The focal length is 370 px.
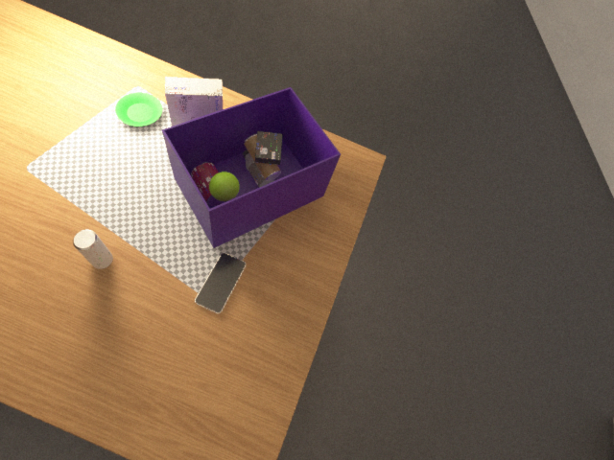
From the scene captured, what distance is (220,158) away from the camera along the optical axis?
1.164 metres

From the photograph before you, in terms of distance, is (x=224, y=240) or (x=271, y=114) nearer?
(x=224, y=240)

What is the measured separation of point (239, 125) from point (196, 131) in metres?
0.134

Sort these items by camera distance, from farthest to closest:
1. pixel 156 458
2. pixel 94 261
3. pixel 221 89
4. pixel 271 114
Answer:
pixel 271 114 > pixel 221 89 > pixel 94 261 > pixel 156 458

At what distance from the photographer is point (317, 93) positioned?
265.6 centimetres

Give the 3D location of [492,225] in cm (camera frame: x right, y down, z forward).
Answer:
(119.8, -2.8, 241.4)

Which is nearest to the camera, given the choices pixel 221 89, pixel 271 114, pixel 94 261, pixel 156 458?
pixel 156 458

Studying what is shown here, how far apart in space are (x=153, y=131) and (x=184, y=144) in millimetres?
242

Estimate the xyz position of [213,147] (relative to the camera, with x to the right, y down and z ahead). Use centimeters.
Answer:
(-27.4, -24.3, 109.7)

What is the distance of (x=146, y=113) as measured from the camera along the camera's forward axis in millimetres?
1208

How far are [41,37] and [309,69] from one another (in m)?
1.816

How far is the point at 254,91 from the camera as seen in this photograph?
2562mm

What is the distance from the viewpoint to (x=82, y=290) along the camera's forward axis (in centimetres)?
94.4

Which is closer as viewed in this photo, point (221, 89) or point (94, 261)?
point (94, 261)

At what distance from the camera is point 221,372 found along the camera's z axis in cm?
91.8

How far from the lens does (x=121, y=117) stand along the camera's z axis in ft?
3.838

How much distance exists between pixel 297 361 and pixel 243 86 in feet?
6.950

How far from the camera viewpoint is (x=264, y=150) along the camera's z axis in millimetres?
1046

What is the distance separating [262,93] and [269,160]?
5.589 feet

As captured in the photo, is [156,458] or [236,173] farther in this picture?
[236,173]

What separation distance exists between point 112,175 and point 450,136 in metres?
2.325

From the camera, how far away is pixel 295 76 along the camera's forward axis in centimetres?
269.4

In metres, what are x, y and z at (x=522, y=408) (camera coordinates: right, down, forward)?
(1.113, 0.925, 1.933)
